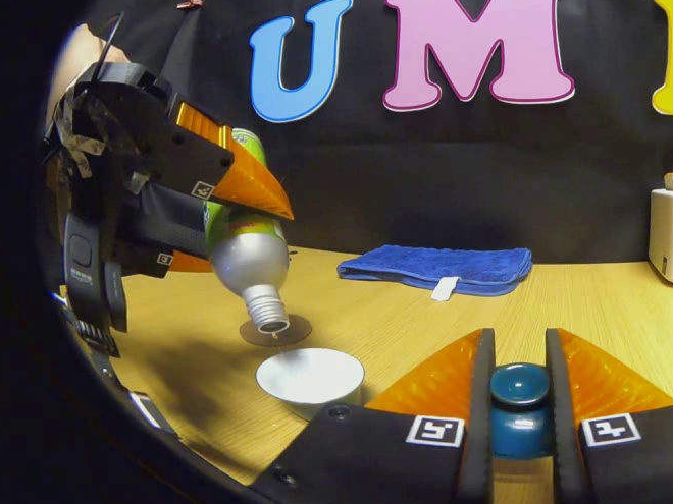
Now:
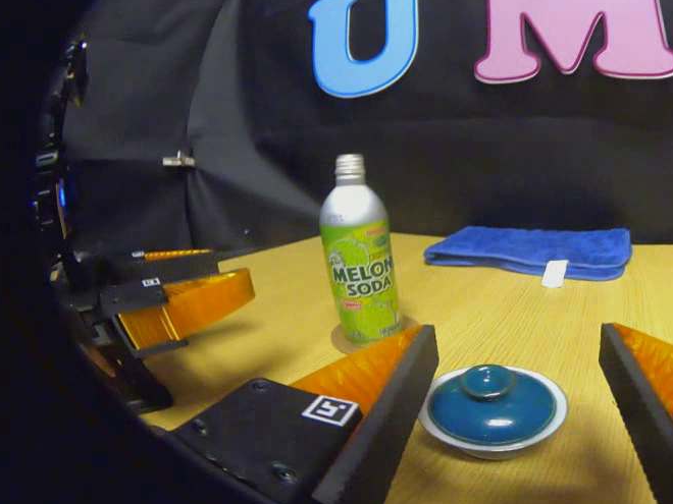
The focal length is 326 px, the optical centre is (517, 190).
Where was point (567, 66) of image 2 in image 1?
[465, 94]
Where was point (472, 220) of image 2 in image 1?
[390, 239]
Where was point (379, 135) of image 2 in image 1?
[301, 159]
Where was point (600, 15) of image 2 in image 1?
[498, 43]
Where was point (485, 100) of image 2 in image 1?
[394, 126]
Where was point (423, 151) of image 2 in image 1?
[341, 174]
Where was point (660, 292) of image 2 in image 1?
[543, 309]
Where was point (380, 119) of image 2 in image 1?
[304, 144]
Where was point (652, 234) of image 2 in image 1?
[557, 254]
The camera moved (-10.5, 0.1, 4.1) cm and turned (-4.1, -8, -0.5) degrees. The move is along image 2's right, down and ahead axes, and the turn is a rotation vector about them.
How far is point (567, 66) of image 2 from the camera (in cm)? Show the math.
Same point in image 1: (465, 94)
Lens distortion: too large to triangulate
Depth by eye ≈ 55.0 cm
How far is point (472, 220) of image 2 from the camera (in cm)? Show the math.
Same point in image 1: (390, 239)
Lens distortion: too large to triangulate
Depth by eye ≈ 70.9 cm
